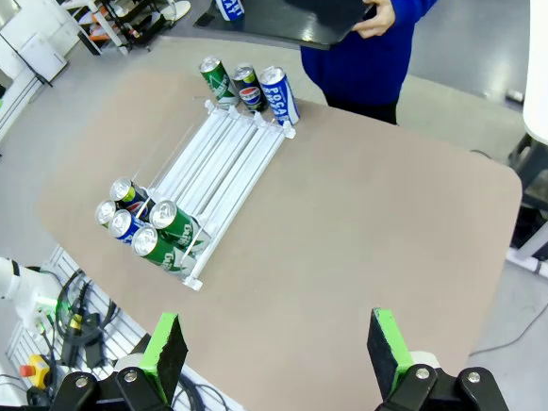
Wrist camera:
[INFO] depth excess of the surface at (201, 42) over the tabletop at (377, 221): 179.8 centimetres
[INFO] the surface at (210, 367) depth value: 59.4 centimetres
[INFO] depth at the surface at (314, 234): 61.4 centimetres
[INFO] the surface at (215, 160) range from camera: 76.2 centimetres
